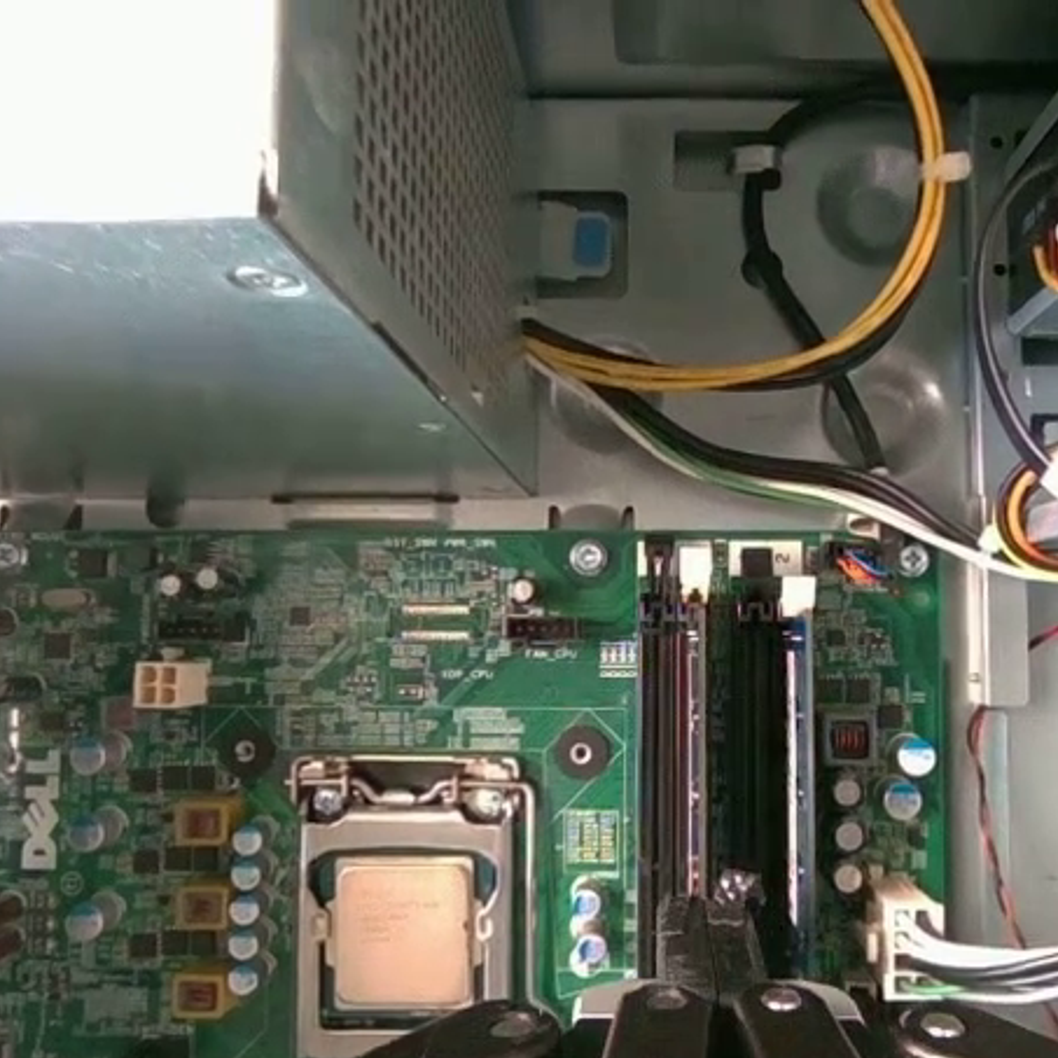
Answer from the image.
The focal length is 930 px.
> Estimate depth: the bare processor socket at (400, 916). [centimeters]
Around 19.8 cm.
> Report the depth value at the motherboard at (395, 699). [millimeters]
Around 206 mm.
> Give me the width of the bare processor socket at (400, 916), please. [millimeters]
Around 31 mm.
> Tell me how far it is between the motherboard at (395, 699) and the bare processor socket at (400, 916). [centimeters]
Around 4.6 cm.
